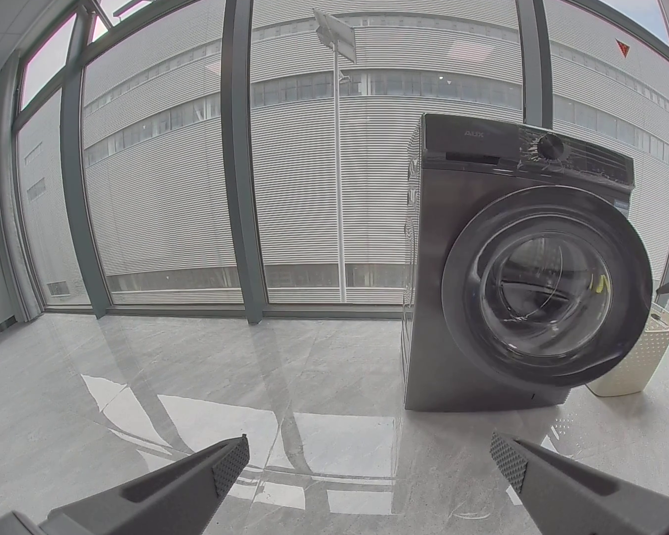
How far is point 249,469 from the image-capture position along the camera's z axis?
0.559 m

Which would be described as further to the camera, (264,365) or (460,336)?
(264,365)

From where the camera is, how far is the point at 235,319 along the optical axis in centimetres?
148.9

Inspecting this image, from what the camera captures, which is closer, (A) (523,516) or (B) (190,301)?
(A) (523,516)

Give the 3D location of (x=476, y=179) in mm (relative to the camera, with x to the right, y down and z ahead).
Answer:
(297, -200, 501)

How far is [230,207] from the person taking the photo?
1.256 metres

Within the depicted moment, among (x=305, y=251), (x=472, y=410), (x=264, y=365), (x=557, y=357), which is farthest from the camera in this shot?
(x=305, y=251)

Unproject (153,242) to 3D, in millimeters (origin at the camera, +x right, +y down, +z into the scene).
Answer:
(-1202, -200, 1560)

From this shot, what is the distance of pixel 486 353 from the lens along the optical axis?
1.998 feet

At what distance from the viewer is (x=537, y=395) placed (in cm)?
60.8

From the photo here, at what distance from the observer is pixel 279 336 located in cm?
127.0

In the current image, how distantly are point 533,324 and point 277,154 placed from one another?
4.366ft

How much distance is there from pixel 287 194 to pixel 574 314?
4.344ft

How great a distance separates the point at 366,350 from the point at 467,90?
1.357 metres

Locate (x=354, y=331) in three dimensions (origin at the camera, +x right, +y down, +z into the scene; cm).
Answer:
(10.0, 32.2, 126.8)

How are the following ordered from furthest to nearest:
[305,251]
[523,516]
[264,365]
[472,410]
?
[305,251] → [264,365] → [472,410] → [523,516]

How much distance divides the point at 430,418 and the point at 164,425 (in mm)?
913

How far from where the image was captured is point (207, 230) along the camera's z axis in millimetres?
1477

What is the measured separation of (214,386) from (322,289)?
775 millimetres

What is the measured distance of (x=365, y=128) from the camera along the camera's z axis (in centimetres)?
120.2

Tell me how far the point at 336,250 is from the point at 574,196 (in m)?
1.093

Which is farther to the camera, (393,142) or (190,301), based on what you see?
(190,301)

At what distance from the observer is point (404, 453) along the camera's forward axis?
0.575 metres
